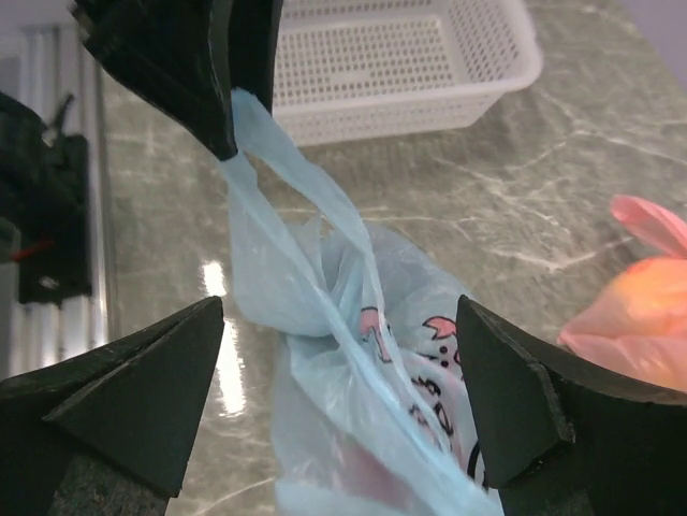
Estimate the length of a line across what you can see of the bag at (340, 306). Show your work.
True size: about 16.0 cm
Opposite edges: (254, 321), (460, 286)
Apparent size = sqrt((460 - 254)^2 + (321 - 286)^2) = 209 px
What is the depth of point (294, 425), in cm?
29.0
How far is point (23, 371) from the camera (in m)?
0.394
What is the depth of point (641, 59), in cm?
54.4
